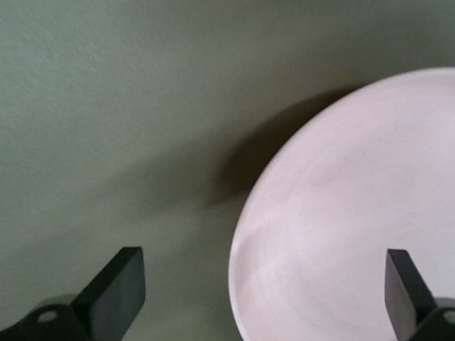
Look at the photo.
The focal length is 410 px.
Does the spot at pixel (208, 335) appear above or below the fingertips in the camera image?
below

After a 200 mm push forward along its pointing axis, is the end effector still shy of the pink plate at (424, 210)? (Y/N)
N

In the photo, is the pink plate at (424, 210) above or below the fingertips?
above

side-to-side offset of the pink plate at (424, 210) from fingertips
right by 3.5 in

